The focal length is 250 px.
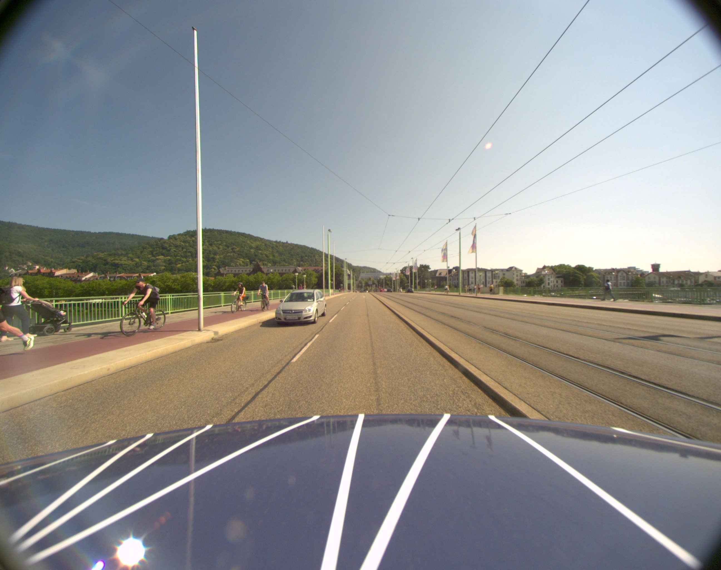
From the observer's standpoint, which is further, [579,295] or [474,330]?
[579,295]

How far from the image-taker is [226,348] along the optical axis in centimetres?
731

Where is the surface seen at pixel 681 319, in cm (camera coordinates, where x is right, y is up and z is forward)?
(1476, -147, 1169)

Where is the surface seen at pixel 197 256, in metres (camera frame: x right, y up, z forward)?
(-5.39, 1.03, 8.30)

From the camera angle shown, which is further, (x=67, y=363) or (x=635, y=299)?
(x=635, y=299)

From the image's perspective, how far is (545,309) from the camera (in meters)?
16.3

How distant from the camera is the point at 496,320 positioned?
10946mm

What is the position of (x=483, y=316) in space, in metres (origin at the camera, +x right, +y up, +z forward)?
(5.92, -1.38, 12.31)

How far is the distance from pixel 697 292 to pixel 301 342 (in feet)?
76.0

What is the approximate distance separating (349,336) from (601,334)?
7741 millimetres

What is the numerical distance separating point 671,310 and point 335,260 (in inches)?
1584

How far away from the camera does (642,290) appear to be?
1817 cm

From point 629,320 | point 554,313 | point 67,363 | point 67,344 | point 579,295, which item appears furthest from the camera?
point 579,295

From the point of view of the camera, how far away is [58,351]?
6.22 m

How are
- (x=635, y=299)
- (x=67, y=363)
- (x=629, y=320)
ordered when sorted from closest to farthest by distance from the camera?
(x=67, y=363) < (x=629, y=320) < (x=635, y=299)

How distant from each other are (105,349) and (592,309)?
77.5ft

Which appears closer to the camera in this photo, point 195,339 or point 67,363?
point 67,363

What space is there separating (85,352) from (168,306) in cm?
755

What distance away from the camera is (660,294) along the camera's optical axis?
17083 millimetres

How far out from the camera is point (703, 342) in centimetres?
689

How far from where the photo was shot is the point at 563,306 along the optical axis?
18.7 m

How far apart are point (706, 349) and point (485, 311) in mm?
9034

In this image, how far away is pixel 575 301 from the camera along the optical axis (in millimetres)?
21022
